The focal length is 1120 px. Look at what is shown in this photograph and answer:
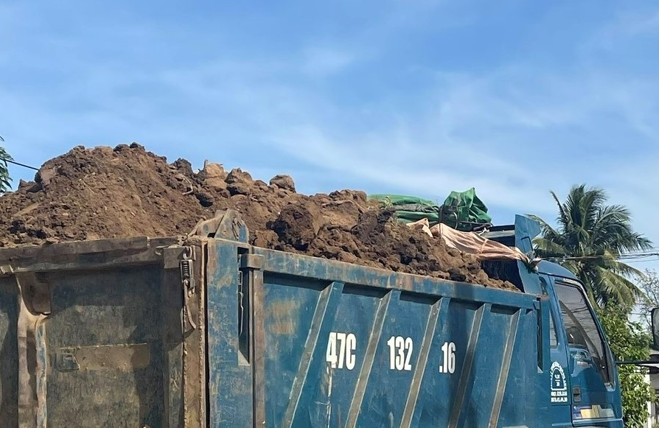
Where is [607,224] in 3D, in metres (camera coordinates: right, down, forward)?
(10.96, 0.37, 43.60)

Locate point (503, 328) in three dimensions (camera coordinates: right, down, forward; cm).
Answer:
(115, 76, 736)

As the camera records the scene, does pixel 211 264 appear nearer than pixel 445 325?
Yes

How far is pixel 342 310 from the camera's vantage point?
5.59m

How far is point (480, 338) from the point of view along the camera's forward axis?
7.00 m

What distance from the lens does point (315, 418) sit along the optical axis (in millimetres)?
5286

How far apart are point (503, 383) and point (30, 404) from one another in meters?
3.33

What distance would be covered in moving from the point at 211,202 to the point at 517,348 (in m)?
2.38

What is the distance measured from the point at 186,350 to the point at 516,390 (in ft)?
11.3

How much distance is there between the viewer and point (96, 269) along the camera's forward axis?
16.2ft

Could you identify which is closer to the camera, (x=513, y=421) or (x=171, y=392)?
(x=171, y=392)

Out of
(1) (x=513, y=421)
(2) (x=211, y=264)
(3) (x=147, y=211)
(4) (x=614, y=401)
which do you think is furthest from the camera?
(4) (x=614, y=401)

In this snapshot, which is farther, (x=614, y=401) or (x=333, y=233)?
(x=614, y=401)

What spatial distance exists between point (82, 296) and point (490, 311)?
301 centimetres

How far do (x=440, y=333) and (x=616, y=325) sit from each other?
20842 millimetres

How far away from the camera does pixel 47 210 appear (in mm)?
5853

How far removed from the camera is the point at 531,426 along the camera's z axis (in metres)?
7.71

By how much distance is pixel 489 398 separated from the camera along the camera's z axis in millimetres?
7104

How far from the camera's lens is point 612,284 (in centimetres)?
3899

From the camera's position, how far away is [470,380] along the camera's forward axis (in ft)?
22.5

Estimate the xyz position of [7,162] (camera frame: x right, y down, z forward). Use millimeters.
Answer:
(-2699, -416, 10035)

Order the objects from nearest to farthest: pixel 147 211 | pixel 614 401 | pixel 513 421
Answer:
pixel 147 211 < pixel 513 421 < pixel 614 401

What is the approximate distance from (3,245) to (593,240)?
1560 inches
